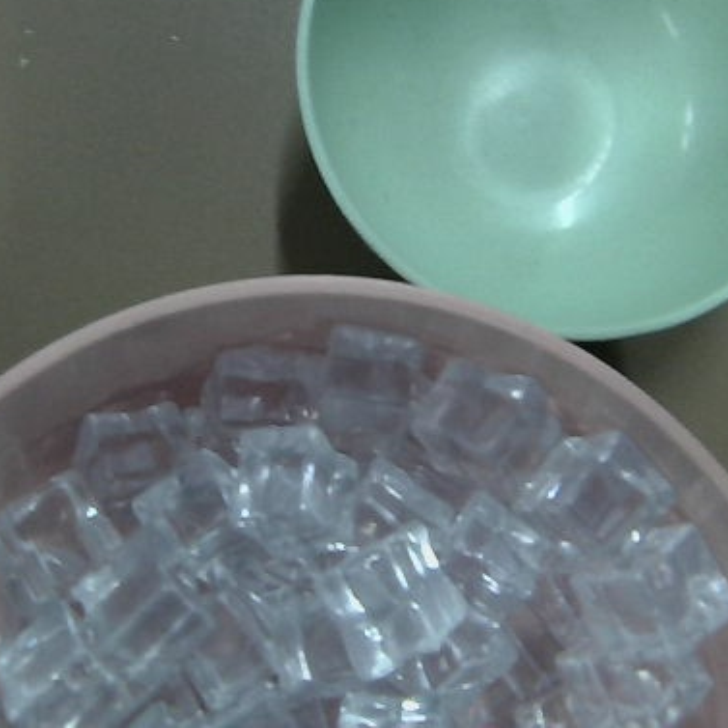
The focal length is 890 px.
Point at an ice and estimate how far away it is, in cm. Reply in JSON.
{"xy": [391, 597], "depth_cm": 21.0}
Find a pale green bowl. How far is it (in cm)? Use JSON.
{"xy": [574, 51], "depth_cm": 27.1}
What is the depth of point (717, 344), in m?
0.270
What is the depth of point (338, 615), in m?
0.208
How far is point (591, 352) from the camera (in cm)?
26.9
